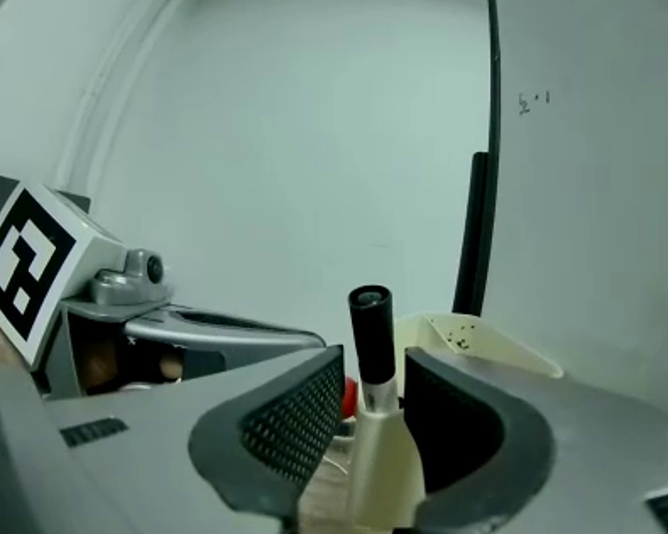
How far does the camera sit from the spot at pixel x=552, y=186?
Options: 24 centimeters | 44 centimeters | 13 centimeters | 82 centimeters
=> 13 centimeters
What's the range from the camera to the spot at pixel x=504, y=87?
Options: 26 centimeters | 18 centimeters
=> 18 centimeters
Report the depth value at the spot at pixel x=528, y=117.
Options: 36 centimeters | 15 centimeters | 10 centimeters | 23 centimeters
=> 15 centimeters
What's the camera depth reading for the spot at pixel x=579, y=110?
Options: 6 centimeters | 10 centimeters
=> 10 centimeters
